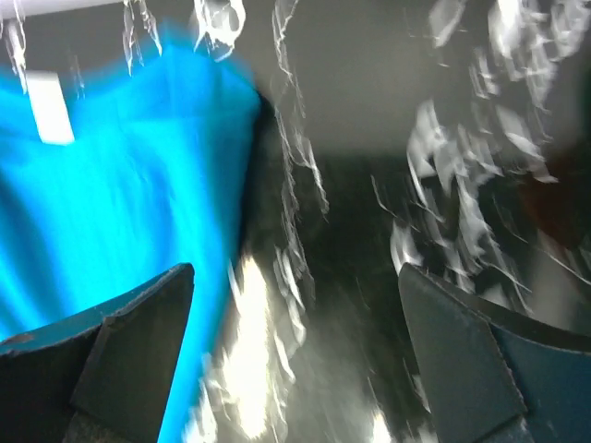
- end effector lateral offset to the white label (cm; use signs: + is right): -14.3
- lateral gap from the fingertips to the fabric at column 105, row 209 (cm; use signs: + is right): -10.7
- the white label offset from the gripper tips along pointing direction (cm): 10.4
